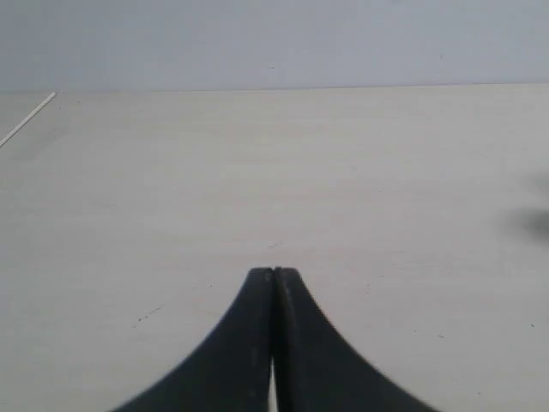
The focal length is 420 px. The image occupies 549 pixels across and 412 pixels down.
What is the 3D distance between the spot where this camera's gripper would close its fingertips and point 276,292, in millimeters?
21

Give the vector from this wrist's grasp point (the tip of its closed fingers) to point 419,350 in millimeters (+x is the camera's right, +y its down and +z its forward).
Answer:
(100, 81, 174)

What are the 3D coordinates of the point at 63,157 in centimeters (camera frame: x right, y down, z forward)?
(-25.7, -3.6, 52.1)

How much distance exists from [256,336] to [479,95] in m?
0.636

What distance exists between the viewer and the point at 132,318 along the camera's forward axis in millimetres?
325

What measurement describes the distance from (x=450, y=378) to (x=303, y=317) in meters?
0.239

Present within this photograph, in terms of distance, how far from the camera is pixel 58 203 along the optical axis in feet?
1.458

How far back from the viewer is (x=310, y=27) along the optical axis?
59.9cm

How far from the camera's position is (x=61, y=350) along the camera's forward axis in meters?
0.305

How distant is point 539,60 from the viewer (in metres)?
0.628

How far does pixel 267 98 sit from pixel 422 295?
1.312 ft

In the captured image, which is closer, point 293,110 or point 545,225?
point 545,225

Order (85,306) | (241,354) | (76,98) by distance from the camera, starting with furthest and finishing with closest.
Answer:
(76,98) → (85,306) → (241,354)

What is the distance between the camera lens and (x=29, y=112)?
2.059 feet

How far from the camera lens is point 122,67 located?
64.0 centimetres

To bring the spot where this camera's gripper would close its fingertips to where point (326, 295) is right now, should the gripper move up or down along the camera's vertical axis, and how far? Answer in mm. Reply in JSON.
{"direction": "down", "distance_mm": 54}

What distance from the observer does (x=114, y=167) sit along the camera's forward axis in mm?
497

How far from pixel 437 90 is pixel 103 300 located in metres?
0.539

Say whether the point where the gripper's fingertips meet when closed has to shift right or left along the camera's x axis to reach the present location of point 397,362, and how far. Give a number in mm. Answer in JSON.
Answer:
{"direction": "right", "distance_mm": 83}

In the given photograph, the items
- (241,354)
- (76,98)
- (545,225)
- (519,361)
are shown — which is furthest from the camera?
(76,98)

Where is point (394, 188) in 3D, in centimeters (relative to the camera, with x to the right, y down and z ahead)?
(12.8, 0.1, 44.5)

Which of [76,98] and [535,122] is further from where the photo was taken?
[76,98]

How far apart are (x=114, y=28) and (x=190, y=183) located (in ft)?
0.953

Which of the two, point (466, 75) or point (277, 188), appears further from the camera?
point (466, 75)

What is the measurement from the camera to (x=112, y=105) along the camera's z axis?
638mm

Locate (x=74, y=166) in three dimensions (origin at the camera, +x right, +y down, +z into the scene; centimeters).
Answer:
(-23.4, -2.4, 50.2)

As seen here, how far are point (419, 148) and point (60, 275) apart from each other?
40.4 cm
